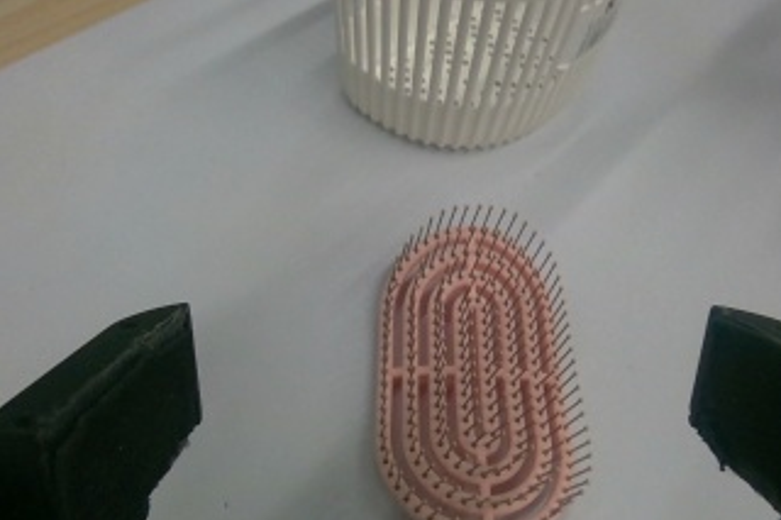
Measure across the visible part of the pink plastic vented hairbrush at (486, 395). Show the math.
Physical span ≈ 7.9 cm
Edge pixels: (378, 400), (576, 391)
Span in pixels = √((576 − 378)² + (400 − 391)²) = 198 px
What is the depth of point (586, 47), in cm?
23.6
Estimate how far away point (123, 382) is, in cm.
6.8
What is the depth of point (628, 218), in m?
0.255
